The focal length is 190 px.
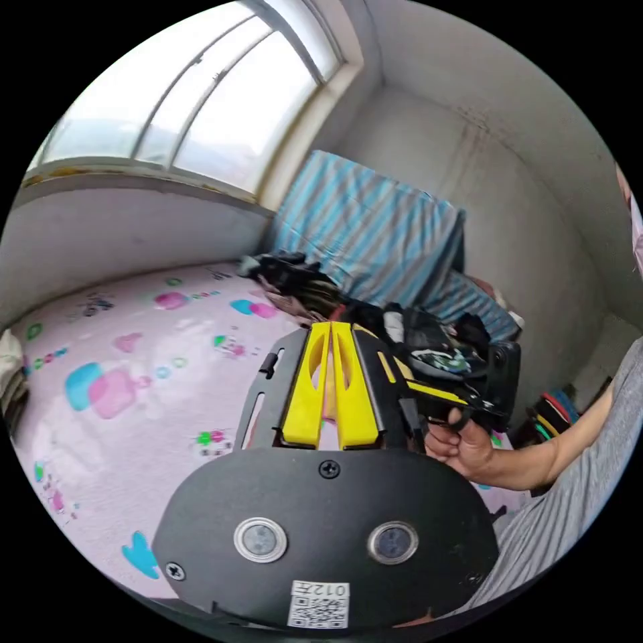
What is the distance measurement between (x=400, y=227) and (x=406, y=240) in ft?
0.349

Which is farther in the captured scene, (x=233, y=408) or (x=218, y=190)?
(x=218, y=190)

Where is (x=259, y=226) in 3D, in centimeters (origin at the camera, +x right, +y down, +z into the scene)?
(-53.1, -83.0, 138.5)

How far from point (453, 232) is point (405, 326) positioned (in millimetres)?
793

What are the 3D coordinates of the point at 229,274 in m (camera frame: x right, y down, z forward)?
(-0.632, -0.354, 1.147)

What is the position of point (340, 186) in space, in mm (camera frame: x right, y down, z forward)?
(127, -1056, 1189)

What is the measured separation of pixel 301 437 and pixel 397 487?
37 mm

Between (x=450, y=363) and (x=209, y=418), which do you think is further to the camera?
(x=450, y=363)

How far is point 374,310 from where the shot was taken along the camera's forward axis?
127.8cm

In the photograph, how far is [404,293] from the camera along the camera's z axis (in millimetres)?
1248

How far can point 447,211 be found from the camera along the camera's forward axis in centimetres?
101.7

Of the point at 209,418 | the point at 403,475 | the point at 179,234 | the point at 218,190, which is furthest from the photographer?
the point at 218,190

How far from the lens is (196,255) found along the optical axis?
3.288 feet

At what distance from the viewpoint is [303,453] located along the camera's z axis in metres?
0.051

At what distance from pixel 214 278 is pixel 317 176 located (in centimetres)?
109.9

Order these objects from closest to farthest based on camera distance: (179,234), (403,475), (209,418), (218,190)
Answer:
(403,475) → (209,418) → (179,234) → (218,190)

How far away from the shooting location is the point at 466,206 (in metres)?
1.346

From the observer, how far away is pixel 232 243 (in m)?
1.233

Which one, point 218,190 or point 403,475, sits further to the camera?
point 218,190

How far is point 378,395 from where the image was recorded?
76 mm

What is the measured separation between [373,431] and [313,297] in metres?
1.017

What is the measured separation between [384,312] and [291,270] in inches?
26.99

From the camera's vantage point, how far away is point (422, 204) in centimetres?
106.0
